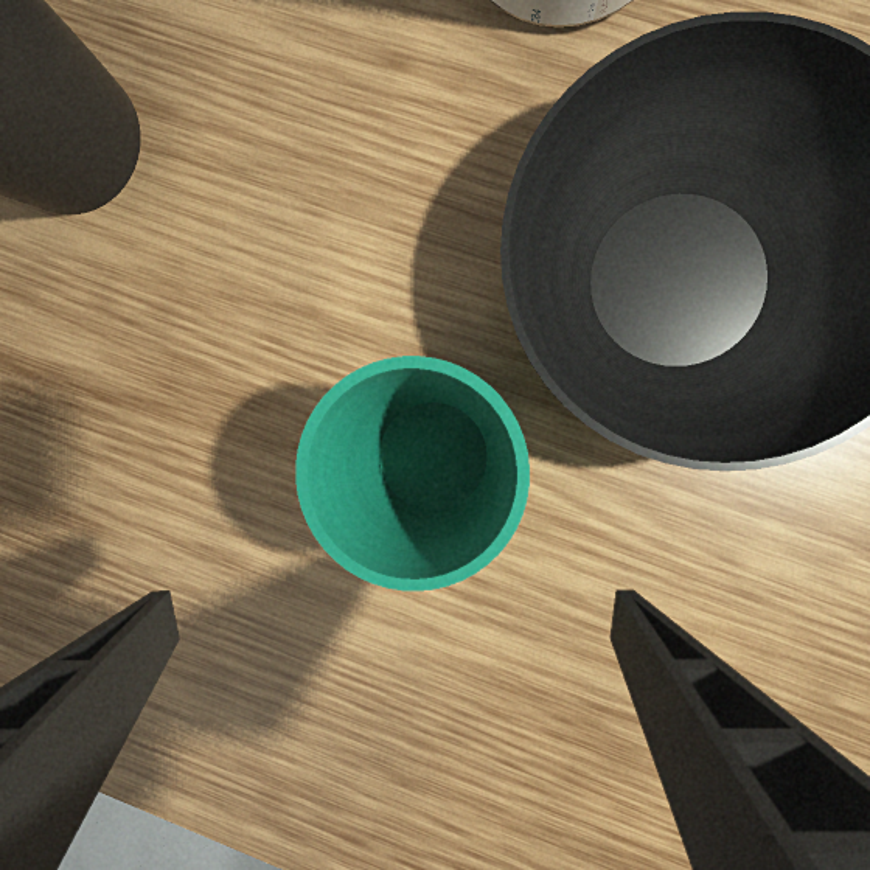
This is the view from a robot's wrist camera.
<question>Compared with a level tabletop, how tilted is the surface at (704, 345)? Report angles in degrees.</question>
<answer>approximately 0 degrees</answer>
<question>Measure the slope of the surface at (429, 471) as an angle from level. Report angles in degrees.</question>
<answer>approximately 0 degrees</answer>
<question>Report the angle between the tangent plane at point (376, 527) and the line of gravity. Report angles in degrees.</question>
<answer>approximately 7 degrees</answer>
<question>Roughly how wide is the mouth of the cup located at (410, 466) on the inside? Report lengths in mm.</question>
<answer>approximately 45 mm</answer>
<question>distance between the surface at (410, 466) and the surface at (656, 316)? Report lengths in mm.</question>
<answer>approximately 87 mm</answer>
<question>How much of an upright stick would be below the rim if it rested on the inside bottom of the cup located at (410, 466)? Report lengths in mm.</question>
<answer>approximately 52 mm</answer>
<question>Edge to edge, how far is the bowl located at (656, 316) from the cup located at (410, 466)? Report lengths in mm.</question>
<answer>approximately 14 mm</answer>
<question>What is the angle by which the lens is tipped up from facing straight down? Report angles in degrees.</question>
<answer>approximately 5 degrees</answer>
